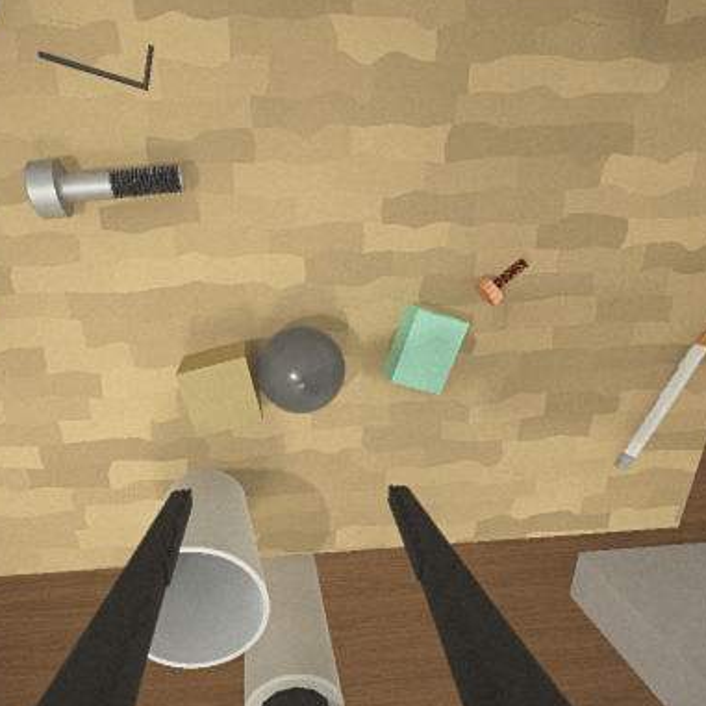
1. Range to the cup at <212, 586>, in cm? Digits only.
31
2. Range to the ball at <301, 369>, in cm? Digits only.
28
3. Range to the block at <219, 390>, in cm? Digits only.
29
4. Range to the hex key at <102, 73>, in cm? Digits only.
27
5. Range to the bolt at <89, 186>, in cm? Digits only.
26
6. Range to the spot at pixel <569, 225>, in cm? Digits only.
36
